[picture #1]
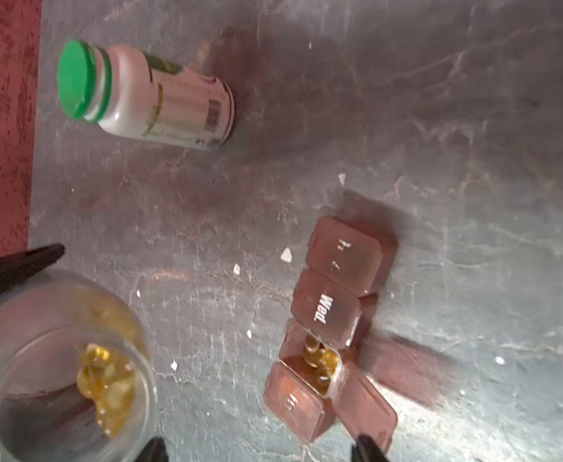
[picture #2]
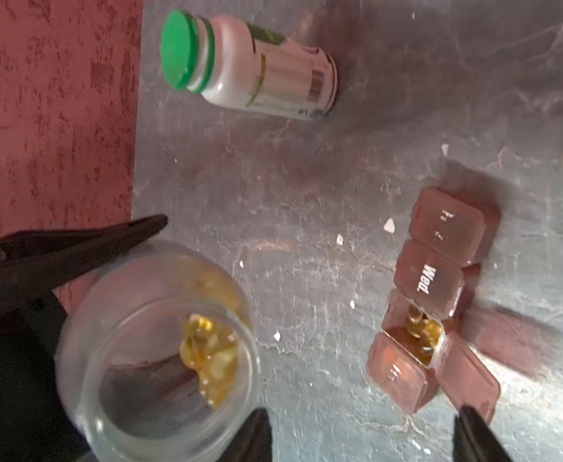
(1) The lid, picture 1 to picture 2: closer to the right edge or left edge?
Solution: right edge
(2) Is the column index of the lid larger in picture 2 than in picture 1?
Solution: yes
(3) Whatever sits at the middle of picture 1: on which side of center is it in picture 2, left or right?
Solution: right
